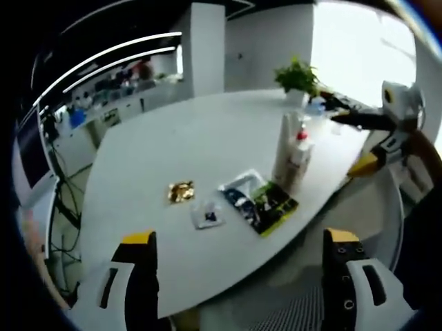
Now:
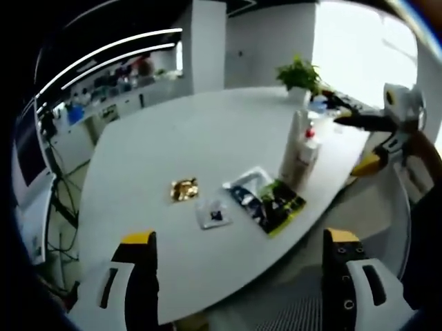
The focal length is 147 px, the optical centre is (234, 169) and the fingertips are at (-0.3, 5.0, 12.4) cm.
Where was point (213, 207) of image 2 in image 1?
[208, 209]
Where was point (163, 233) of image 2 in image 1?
[162, 233]
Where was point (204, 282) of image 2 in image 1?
[198, 279]
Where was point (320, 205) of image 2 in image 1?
[314, 206]
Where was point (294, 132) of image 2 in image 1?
[284, 135]
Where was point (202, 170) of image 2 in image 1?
[198, 173]
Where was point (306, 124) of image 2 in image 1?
[298, 127]
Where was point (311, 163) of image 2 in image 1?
[302, 165]
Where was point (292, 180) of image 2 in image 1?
[285, 182]
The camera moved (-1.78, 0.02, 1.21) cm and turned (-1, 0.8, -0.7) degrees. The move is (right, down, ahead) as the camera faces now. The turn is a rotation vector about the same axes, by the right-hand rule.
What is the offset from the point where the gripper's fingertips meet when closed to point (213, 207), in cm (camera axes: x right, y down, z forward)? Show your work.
In image 1: (208, 209)
Lens distortion: small
Corrected for the turn = (208, 209) rotated by (1, -0.8, 0.7) degrees = (206, 206)
Parallax in x = 206 - 213 = -7 px, too small to triangulate
Depth by eye ≈ 28.8 cm
Right of the camera ≈ -4.1 cm
Down from the camera ≈ 7.7 cm
Offset = (right, down, depth) - fingertips = (-4.1, 7.7, 28.8) - (-0.3, 5.0, 12.4) = (-3.8, 2.7, 16.4) cm
Between the fingers? no
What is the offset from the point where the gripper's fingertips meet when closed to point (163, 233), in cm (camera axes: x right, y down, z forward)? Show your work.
In image 1: (162, 233)
Lens distortion: too large to triangulate
Depth by eye ≈ 23.7 cm
Right of the camera ≈ -13.5 cm
Down from the camera ≈ 12.1 cm
Offset = (right, down, depth) - fingertips = (-13.5, 12.1, 23.7) - (-0.3, 5.0, 12.4) = (-13.2, 7.1, 11.3) cm
Between the fingers? no
